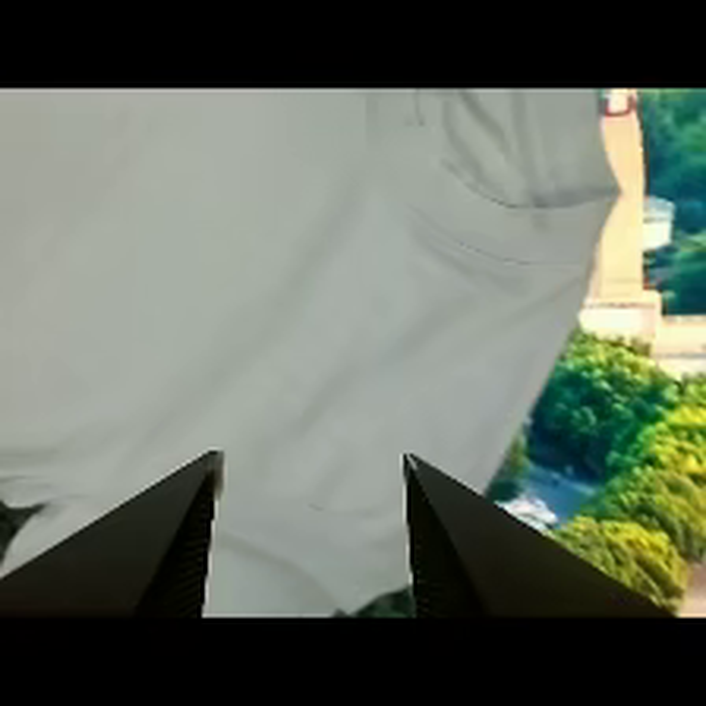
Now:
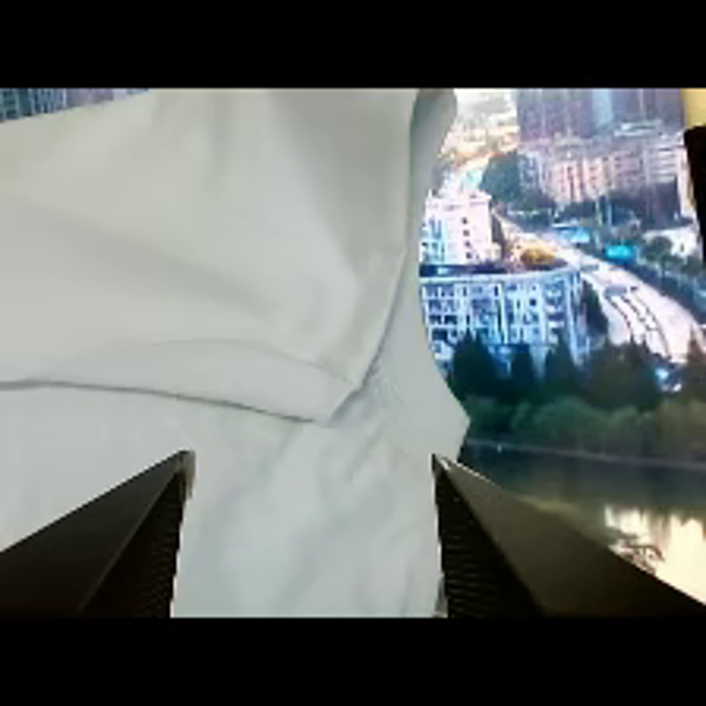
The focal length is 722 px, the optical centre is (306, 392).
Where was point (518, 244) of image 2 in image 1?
out of view
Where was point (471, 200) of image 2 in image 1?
out of view
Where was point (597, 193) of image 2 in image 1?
out of view
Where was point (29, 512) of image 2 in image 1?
[187, 381]
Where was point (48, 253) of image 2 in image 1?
[226, 127]
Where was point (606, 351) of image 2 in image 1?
out of view
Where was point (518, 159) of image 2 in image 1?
out of view
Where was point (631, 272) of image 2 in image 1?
out of view
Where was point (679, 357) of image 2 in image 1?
out of view
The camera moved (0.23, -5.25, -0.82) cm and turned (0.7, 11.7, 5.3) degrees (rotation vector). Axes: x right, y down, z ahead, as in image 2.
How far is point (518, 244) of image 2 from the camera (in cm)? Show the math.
In image 1: out of view, so can't triangulate
Estimated depth ~ 31.1 cm
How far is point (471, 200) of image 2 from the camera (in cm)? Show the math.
In image 1: out of view, so can't triangulate
Estimated depth ~ 31.4 cm
